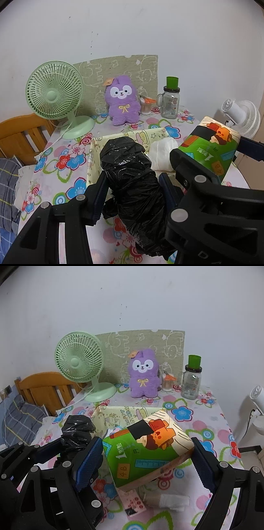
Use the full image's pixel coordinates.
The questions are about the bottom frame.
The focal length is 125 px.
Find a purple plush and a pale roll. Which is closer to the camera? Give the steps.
Purple plush: at (144, 373), depth ≈ 51.6 cm
Pale roll: at (167, 499), depth ≈ 20.8 cm
Comparison: 20.8 < 51.6
Closer: pale roll
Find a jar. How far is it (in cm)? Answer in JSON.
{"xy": [192, 382], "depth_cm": 47.8}
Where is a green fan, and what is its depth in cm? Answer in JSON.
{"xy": [79, 367], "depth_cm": 40.7}
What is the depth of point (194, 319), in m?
0.44
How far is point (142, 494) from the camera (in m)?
0.23
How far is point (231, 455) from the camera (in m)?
0.29
